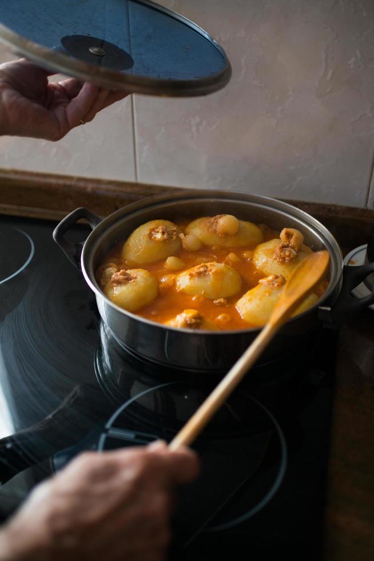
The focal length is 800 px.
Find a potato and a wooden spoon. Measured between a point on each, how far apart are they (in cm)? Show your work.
Potato: pixel (267, 301), depth ≈ 76.2 cm
Wooden spoon: pixel (258, 345), depth ≈ 66.6 cm
Difference in the image plane ≈ 3.8 cm
Depth difference = 76.2 − 66.6 = 9.6 cm
Total distance = √(difference in the image plane² + depth difference²) = √(3.8² + 9.6²) = 10.3 cm
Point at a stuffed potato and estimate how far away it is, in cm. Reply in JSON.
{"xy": [225, 231], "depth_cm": 85.1}
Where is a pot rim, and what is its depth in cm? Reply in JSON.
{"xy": [213, 198], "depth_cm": 88.6}
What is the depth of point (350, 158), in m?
0.888
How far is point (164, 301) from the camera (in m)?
0.798
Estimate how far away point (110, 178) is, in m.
1.002
